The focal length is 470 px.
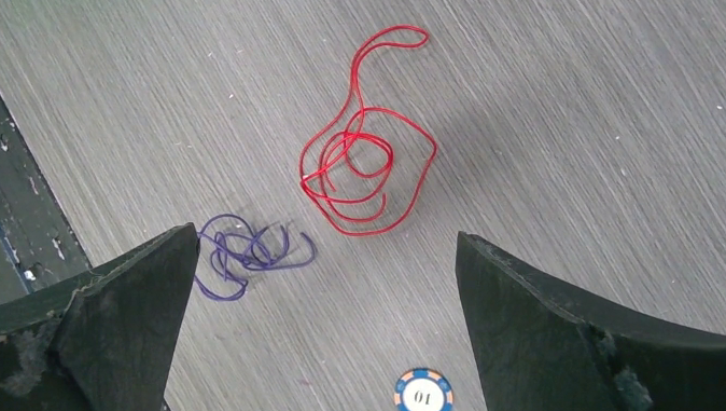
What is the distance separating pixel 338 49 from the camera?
0.318 metres

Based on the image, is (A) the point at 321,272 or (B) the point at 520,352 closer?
(B) the point at 520,352

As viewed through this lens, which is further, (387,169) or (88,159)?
(88,159)

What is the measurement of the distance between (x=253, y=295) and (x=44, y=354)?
0.281 m

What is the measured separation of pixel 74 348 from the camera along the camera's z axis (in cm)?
7.8

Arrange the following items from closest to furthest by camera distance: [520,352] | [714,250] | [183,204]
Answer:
[520,352], [714,250], [183,204]

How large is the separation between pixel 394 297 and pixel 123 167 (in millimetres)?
229

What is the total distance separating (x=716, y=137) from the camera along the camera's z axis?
0.293m

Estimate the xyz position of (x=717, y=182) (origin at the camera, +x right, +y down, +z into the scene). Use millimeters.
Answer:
(216, -14, 295)

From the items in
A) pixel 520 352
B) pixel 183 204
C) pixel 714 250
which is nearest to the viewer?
pixel 520 352

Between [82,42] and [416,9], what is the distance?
257mm

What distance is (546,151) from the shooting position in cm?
30.7

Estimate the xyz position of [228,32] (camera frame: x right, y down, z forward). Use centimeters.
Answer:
(-9.7, -12.5, 32.7)

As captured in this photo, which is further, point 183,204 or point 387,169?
point 183,204

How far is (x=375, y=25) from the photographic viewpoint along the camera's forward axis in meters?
0.313

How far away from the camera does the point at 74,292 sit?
8.7 centimetres

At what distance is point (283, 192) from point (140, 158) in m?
0.118

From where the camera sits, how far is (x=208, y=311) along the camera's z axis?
353 mm

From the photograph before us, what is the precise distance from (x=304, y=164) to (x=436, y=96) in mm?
102

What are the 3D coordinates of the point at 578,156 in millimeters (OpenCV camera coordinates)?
(137, -31, 305)

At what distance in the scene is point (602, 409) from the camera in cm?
7.3

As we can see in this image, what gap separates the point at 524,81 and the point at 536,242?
4.13 inches

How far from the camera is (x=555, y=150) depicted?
1.005ft
